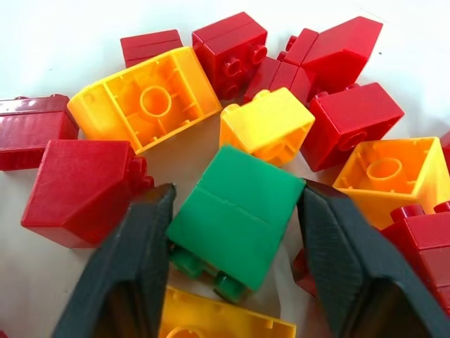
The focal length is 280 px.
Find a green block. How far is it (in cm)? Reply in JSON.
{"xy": [232, 221], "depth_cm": 8.7}
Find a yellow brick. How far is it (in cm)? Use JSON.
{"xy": [269, 128], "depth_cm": 10.8}
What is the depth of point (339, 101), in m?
0.118
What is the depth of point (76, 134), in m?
0.125
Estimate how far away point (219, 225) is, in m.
0.086
